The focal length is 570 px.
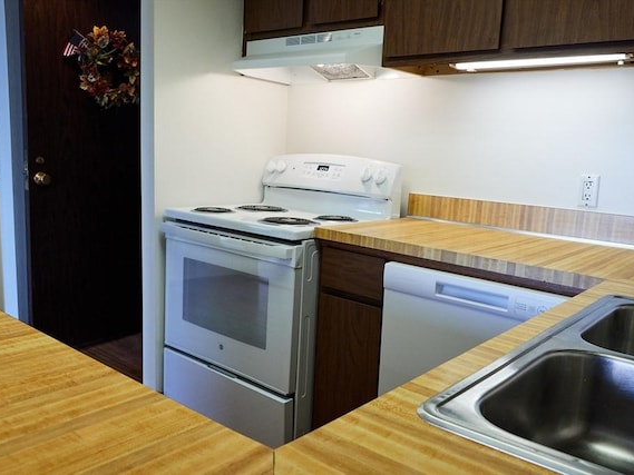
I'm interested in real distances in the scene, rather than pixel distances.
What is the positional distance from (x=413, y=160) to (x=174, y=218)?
1.06m

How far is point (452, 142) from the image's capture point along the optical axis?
7.74 feet

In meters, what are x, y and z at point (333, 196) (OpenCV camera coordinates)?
(0.08, -0.19, 2.56)

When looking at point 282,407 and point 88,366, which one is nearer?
point 88,366

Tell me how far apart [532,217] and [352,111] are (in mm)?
987

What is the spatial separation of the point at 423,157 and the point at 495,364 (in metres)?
1.76

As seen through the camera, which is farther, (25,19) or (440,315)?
(25,19)

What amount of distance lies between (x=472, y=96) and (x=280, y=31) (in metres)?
0.89

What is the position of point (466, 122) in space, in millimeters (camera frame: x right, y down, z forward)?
(610, -469, 2312)

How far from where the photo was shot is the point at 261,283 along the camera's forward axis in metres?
2.11

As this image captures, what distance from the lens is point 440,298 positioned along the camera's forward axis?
68.1 inches

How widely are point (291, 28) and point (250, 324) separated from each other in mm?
1275

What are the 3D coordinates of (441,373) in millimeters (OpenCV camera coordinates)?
(169, 184, 765)

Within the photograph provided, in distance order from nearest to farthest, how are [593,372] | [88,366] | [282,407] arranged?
[88,366] → [593,372] → [282,407]

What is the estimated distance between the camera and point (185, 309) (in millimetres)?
2416

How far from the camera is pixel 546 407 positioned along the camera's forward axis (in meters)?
0.84

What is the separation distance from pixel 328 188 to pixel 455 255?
97 centimetres

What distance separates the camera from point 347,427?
1.99 ft

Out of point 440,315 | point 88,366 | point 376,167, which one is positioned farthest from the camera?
point 376,167

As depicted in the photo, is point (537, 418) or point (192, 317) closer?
point (537, 418)

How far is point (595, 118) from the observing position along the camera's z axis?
1.99m

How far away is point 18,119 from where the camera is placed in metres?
3.01

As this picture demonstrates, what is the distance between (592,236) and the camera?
2005 mm
